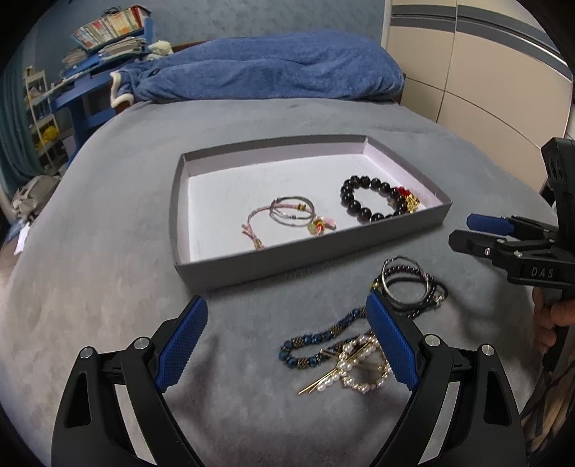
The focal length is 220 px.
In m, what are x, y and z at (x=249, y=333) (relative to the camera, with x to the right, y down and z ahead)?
(-0.026, 0.065, 0.138)

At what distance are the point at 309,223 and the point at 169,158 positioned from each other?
0.280 m

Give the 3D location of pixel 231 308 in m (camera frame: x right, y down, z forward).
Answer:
(-0.040, 0.051, 0.151)

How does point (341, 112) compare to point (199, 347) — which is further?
point (341, 112)

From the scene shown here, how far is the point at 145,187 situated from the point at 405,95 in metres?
1.928

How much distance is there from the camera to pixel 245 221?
213 mm

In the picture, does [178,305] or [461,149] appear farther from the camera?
[461,149]

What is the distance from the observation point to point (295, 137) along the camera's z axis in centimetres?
29.2

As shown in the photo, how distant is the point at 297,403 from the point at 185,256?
0.441 ft

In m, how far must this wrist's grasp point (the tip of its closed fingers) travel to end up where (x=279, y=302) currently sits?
0.029

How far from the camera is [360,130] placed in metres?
0.470

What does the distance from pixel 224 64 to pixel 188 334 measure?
106.6 cm

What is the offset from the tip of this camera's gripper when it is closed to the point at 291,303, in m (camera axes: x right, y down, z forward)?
(0.003, 0.013, 0.026)

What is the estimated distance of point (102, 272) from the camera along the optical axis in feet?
0.521

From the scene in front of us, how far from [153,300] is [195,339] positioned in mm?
84

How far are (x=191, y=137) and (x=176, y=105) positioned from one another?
1.581ft

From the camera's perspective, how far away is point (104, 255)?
6.78 inches

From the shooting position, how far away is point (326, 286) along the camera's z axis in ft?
0.550

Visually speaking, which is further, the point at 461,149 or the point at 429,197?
the point at 461,149

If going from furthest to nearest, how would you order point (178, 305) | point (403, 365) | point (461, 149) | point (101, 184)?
1. point (461, 149)
2. point (101, 184)
3. point (178, 305)
4. point (403, 365)

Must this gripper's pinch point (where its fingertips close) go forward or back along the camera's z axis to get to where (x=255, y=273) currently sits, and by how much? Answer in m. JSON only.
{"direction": "forward", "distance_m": 0.029}

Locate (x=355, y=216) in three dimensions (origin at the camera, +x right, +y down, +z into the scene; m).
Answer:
(0.073, -0.023, 0.228)

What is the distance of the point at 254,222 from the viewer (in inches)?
8.36

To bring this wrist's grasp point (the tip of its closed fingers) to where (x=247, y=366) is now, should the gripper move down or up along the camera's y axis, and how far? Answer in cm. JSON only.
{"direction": "down", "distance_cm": 4.7}

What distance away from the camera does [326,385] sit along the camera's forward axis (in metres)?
0.113

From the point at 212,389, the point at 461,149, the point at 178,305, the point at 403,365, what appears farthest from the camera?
the point at 461,149

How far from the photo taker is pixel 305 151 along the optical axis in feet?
1.018
